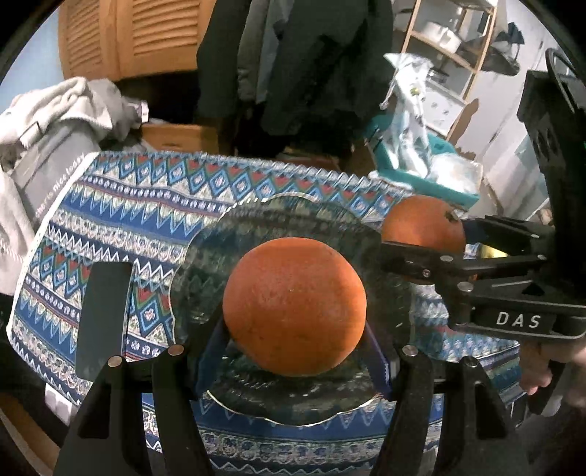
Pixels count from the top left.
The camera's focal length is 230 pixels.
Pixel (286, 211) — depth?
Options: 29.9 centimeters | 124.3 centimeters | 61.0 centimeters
29.9 centimeters
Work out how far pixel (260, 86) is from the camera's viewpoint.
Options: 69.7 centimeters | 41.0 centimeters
41.0 centimeters
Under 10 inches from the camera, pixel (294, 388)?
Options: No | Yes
Yes
